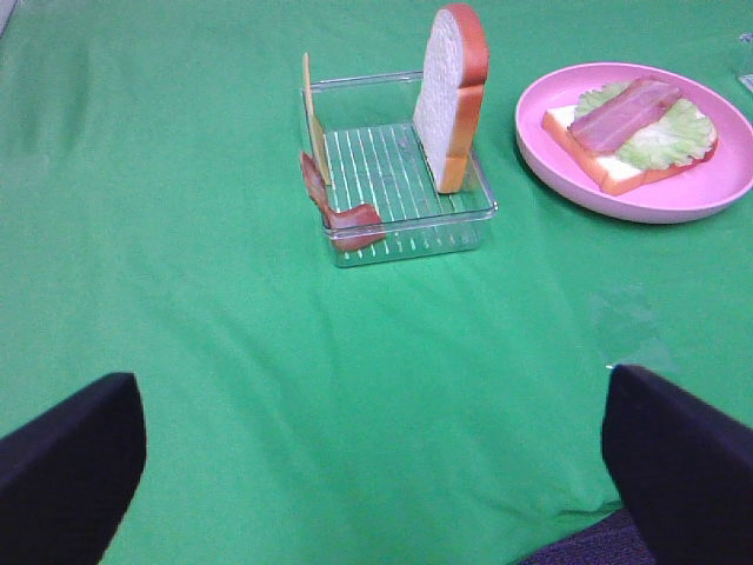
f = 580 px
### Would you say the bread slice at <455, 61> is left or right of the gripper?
right

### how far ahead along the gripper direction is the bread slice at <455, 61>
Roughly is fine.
I'd say 36 centimetres.

